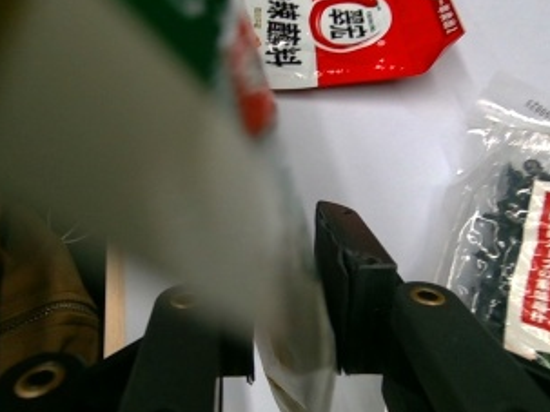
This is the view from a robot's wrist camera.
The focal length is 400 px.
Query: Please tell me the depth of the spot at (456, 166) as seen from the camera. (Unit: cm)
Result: Approximately 25.1cm.
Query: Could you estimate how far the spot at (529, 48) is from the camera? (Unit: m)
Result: 0.310m from the camera.
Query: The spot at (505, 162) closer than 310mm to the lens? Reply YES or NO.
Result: YES
